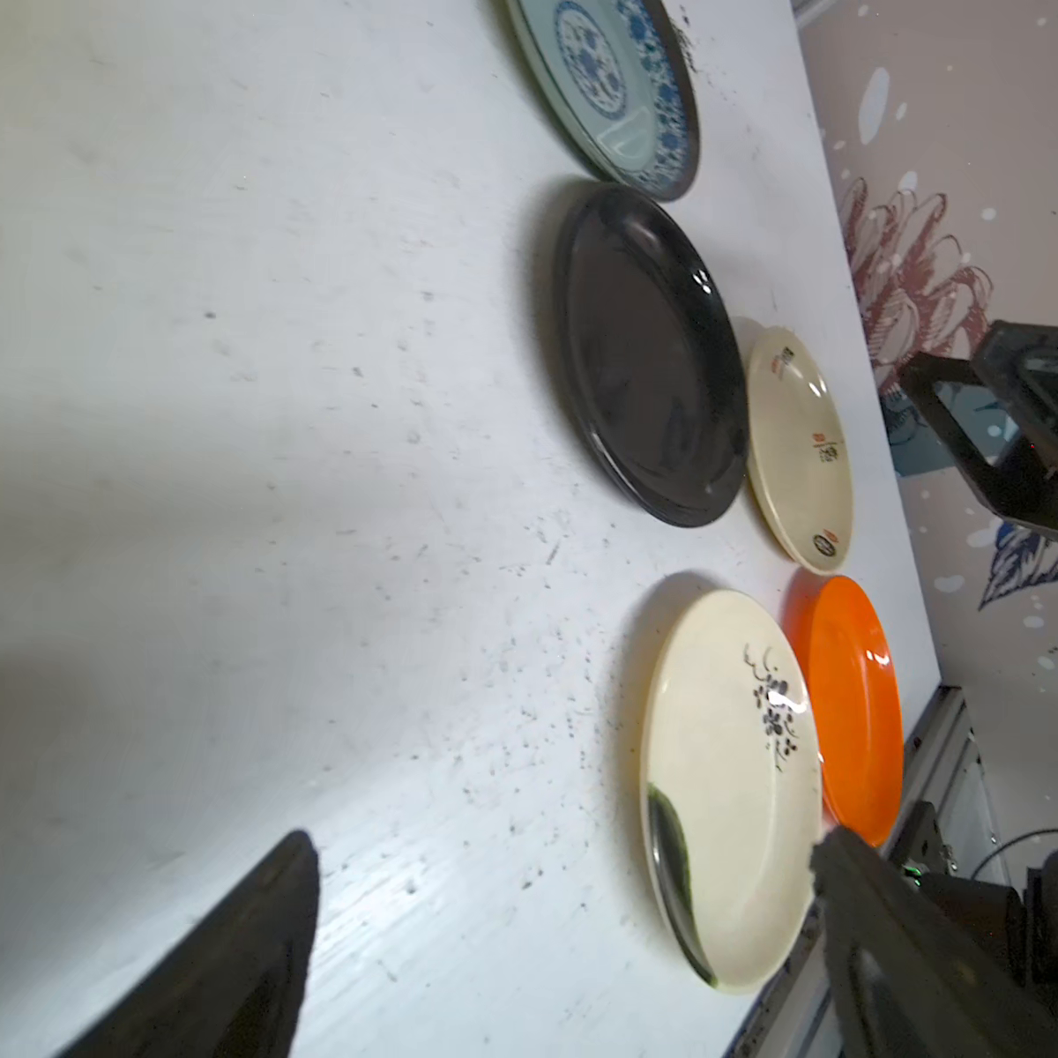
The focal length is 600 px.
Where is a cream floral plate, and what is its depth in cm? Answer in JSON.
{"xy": [730, 809], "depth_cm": 27.6}
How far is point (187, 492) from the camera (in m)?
0.139
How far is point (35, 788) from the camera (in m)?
0.111
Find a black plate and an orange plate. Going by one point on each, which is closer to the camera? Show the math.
Black plate: pixel (653, 376), depth ≈ 28.7 cm
Orange plate: pixel (836, 641), depth ≈ 38.9 cm
Comparison: 28.7 < 38.9
Closer to the camera: black plate
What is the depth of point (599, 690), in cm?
23.0
